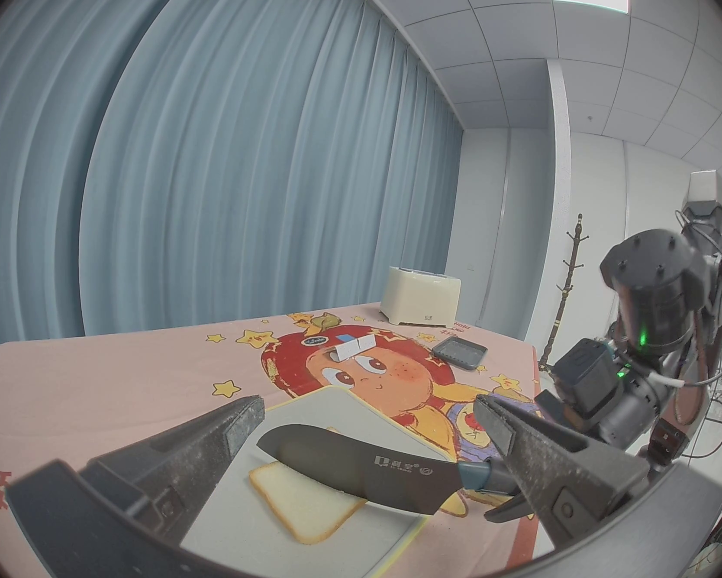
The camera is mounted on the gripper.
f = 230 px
the small dark plate at x=461, y=351 vs the cream toaster at x=419, y=297 farther: the cream toaster
lens-to-surface at x=331, y=406 distance: 26.6cm
closer one (the dark knife at x=362, y=468, the surface at x=510, y=247): the dark knife at x=362, y=468
